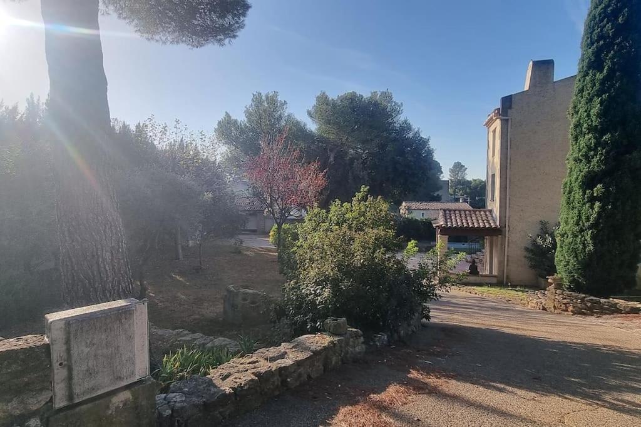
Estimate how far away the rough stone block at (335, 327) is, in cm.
457.8
